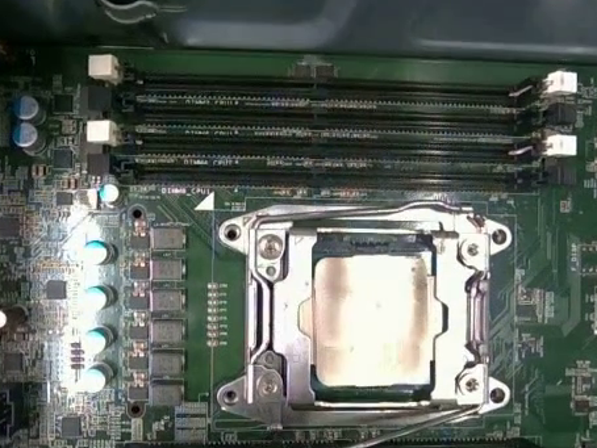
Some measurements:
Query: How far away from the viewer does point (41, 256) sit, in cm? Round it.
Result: Depth: 17 centimeters.
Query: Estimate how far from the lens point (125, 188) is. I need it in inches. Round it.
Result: I'd estimate 7 inches.
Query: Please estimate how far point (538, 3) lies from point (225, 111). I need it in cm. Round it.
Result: Best guess: 10 centimeters.
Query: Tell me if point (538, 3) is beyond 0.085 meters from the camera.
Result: Yes
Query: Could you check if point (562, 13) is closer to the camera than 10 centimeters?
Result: No
